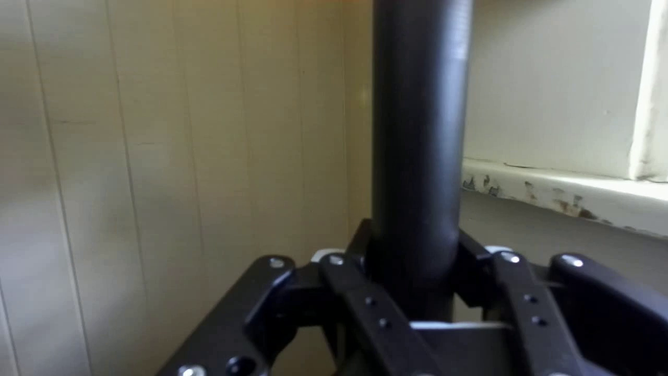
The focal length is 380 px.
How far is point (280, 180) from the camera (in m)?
0.58
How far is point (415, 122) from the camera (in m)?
0.12
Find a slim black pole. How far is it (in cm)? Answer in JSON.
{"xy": [420, 26], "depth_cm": 11.3}
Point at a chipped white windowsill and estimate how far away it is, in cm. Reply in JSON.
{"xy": [620, 202], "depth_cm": 17.2}
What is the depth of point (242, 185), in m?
0.56
